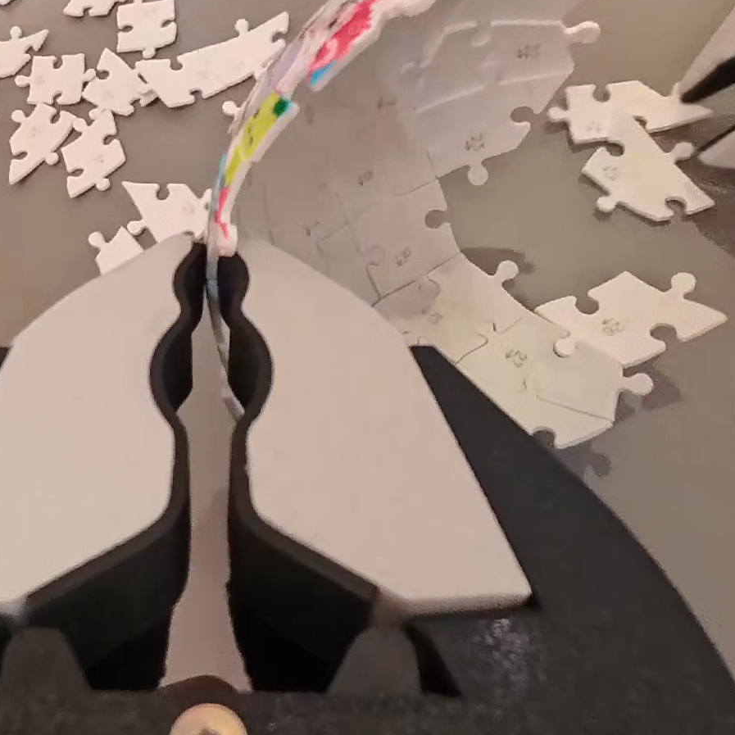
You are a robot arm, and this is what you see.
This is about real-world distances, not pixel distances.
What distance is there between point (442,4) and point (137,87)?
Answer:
15.8 centimetres
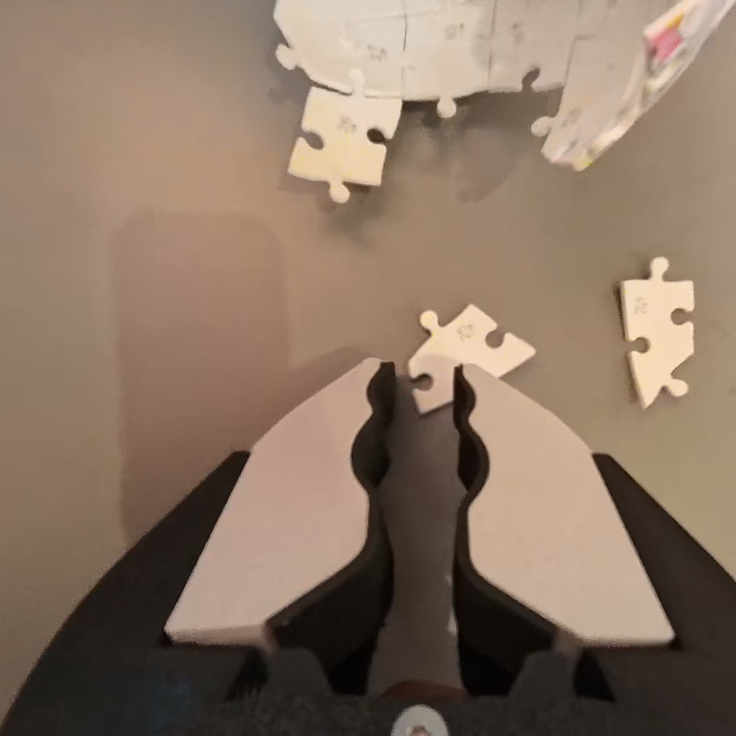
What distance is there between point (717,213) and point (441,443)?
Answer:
11.9 centimetres
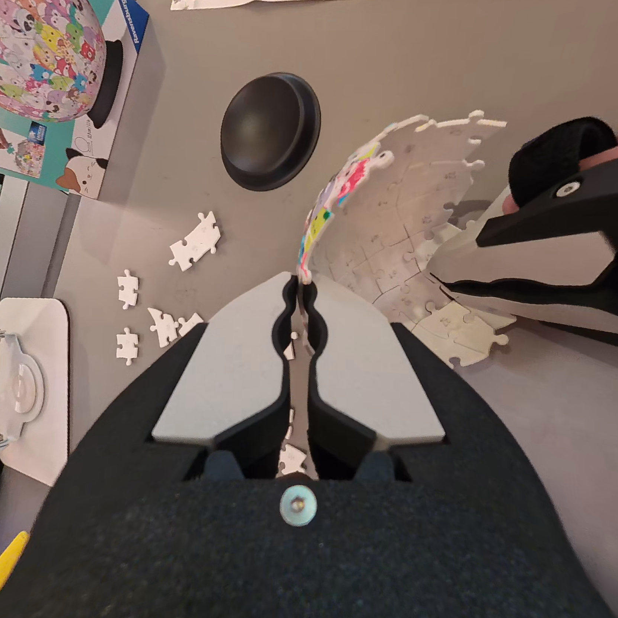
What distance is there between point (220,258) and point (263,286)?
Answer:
16.2 centimetres
